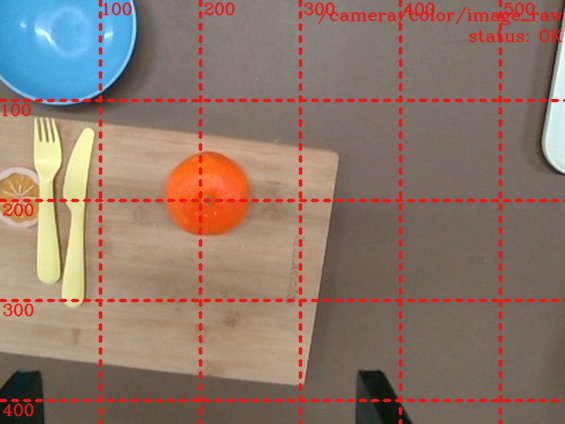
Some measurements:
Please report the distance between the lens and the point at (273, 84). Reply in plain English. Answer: Measured from the camera, the point at (273, 84) is 497 mm away.
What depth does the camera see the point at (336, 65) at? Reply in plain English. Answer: In this image, the depth of the point at (336, 65) is roughly 498 mm.
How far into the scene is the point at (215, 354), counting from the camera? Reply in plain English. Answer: The z-distance from the camera to the point at (215, 354) is 534 mm.
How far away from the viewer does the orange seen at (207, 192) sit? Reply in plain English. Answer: The distance between the lens and the orange seen at (207, 192) is 442 mm.
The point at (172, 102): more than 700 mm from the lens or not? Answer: no
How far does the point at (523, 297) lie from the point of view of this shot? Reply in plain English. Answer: The range from the camera to the point at (523, 297) is 561 mm.
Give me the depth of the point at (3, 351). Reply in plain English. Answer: Seen from the camera, the point at (3, 351) lies at a depth of 518 mm.
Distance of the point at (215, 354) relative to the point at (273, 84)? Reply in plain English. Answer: A straight line from the point at (273, 84) to the point at (215, 354) would be 271 mm long.
